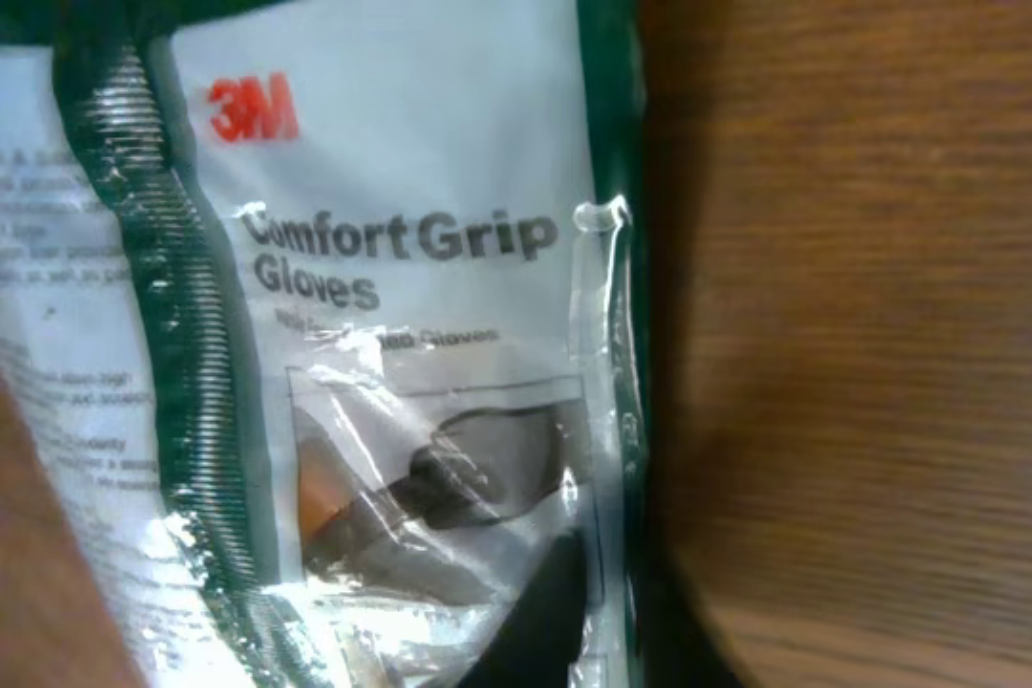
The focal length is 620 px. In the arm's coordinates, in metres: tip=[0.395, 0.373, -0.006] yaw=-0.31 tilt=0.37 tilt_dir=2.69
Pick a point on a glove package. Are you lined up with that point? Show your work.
Glove package: pixel (325, 255)
Spot straight below the gripper: (604, 569)
Error right in the picture ≈ -0.037 m
Error up in the picture ≈ 0.048 m
Picture right, in the arm's axes = (cos(yaw), sin(yaw)) = (cos(-0.31), sin(-0.31)) = (0.952, -0.305)
Picture up, in the arm's axes = (-sin(yaw), cos(yaw)) = (0.305, 0.952)
Move = error right × picture right + error up × picture up = -0.037 × (0.952, -0.305) + 0.048 × (0.305, 0.952) = (-0.021, 0.057) m
New position = tip + move = (0.395, 0.373) + (-0.021, 0.057) = (0.374, 0.430) m
Length of the move = √((-0.021)² + 0.057²) = 0.061 m
Lined up (within 0.02 m)? 0.061 ≥ 0.02, so no
